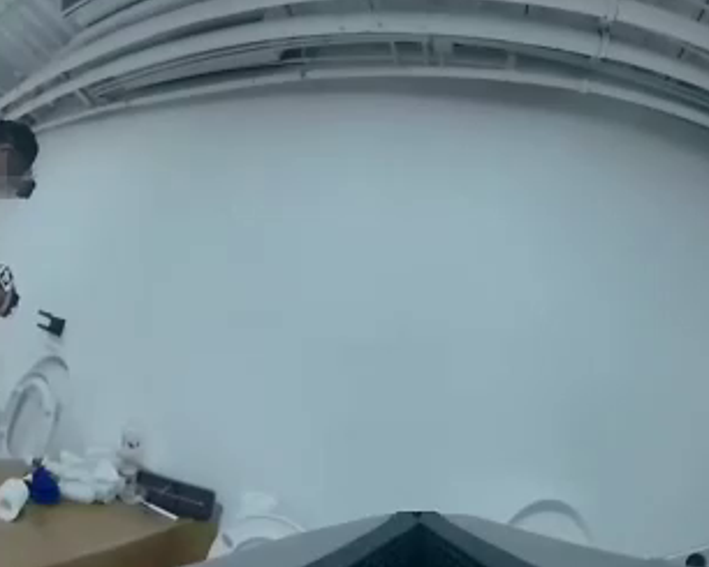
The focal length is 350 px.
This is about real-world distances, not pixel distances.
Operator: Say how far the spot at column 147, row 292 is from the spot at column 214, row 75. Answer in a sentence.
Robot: The spot at column 147, row 292 and the spot at column 214, row 75 are 1.25 meters apart.
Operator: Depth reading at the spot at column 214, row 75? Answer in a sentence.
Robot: Seen from the camera, the spot at column 214, row 75 lies at a depth of 1.84 meters.
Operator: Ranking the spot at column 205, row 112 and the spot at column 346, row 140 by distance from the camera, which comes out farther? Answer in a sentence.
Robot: Comparing the spot at column 205, row 112 with the spot at column 346, row 140, the object at greater depth is the spot at column 205, row 112.
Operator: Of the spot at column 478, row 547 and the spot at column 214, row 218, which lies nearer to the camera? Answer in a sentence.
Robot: Of the spot at column 478, row 547 and the spot at column 214, row 218, the shallower in depth is the spot at column 478, row 547.
